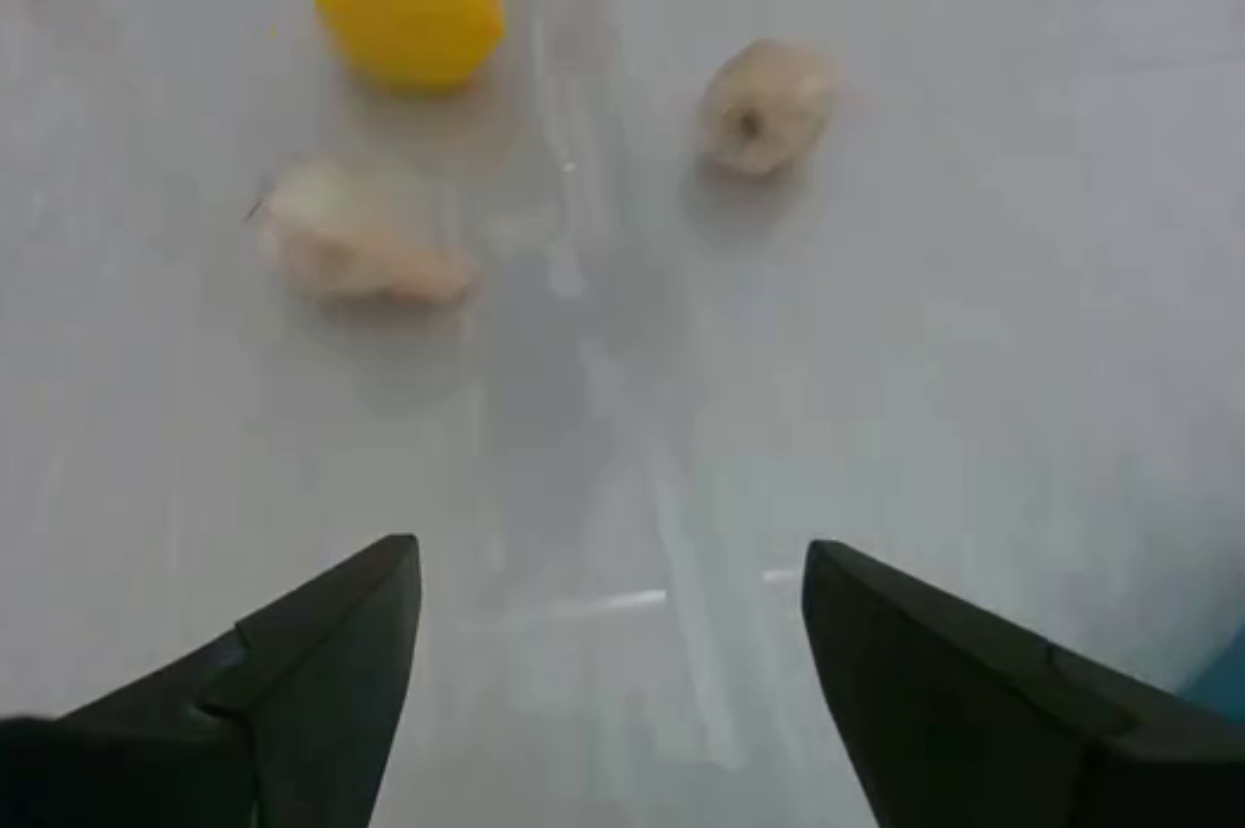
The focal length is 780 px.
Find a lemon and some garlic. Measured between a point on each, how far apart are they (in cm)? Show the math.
Lemon: pixel (417, 44), depth ≈ 26.3 cm
Garlic: pixel (767, 103), depth ≈ 24.1 cm
Gap in the image plane ≈ 11.7 cm
Depth gap = 26.3 - 24.1 = 2.2 cm
Distance = √(gap in the image plane² + depth gap²) = √(11.7² + 2.2²) = 11.9 cm
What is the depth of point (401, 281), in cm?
23.9
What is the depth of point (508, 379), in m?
0.24
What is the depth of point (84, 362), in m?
0.24
